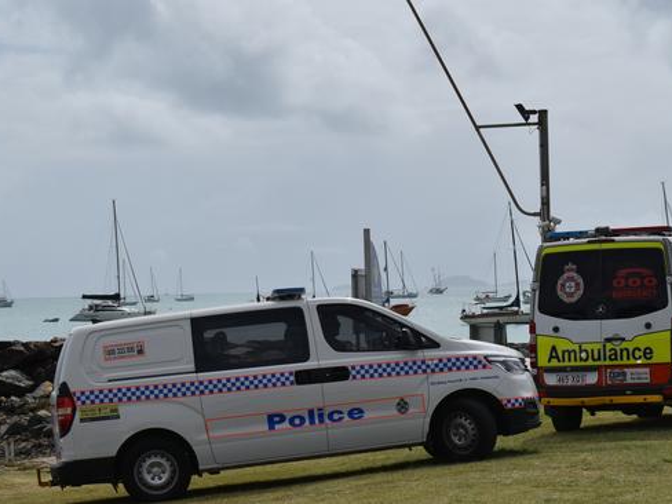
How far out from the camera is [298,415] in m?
16.5

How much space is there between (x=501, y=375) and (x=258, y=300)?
293 centimetres

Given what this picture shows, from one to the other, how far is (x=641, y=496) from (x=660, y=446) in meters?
4.35

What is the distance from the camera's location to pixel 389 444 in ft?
54.8

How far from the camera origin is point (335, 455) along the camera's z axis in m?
16.6

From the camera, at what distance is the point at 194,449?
53.4 ft

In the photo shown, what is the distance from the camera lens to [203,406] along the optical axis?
1628cm

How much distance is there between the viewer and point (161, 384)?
641 inches

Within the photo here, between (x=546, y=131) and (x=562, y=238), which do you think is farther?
(x=546, y=131)

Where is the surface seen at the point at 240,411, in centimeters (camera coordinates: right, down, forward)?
(-104, 173, 1635)

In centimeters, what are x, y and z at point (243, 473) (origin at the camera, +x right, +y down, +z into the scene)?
(-120, 286, 1945)

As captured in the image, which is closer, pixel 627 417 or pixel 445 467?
pixel 445 467

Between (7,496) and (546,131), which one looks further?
(546,131)

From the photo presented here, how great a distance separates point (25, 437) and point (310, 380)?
17862 millimetres

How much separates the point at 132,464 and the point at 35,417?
18.9m

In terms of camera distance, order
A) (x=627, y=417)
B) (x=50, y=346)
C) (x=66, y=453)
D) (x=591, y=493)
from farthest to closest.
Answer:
(x=50, y=346), (x=627, y=417), (x=66, y=453), (x=591, y=493)

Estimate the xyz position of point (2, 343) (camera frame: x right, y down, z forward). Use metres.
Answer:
(-11.01, 3.02, 49.79)

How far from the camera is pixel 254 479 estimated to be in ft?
60.0

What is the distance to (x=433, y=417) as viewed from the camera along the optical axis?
55.4 ft

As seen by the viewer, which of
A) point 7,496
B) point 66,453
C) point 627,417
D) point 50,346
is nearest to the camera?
point 66,453

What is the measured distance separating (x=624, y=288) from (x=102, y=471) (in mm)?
7090

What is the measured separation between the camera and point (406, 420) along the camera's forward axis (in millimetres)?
16722

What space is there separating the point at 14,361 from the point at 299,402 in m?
31.5
